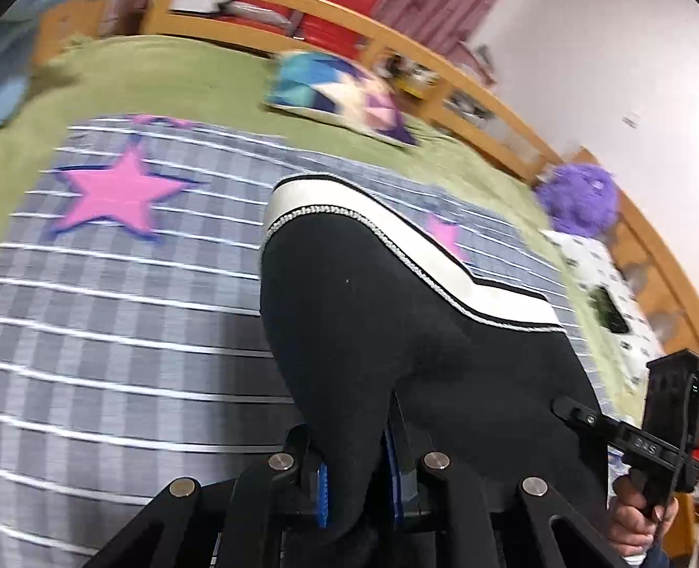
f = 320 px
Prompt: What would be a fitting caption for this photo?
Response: Grippers lifting black fabric over a bed

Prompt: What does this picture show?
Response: Black gripper jaws hold up a dark piece of fabric with a white band over a bed with a grey checked cover, with pillows and a fluffy purple object behind.

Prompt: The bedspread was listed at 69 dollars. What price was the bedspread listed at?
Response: 69 dollars

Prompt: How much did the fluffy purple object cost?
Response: The photo can't tell us what it cost.

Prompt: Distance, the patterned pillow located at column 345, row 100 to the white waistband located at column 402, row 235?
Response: Straight line: 569 mm.

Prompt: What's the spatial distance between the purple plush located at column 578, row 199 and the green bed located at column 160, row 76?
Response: 1481 mm or so.

